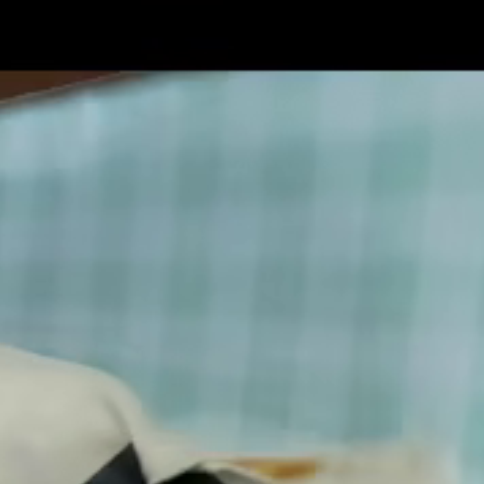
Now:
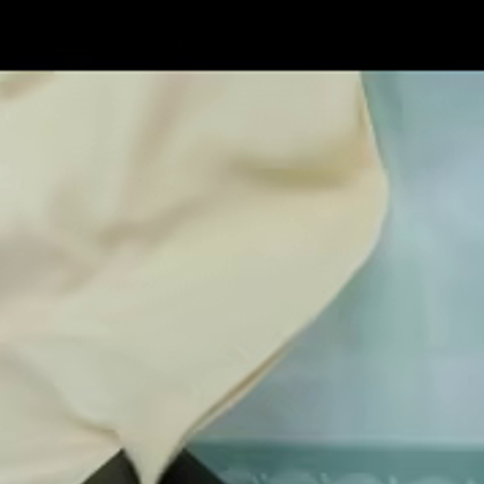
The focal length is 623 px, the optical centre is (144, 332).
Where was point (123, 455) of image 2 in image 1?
on the gripper
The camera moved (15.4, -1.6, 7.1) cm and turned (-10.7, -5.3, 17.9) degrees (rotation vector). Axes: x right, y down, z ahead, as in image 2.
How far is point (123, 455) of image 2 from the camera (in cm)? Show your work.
Match in image 1: it moves with the camera, so can't triangulate
Estimated depth ~ 17.6 cm
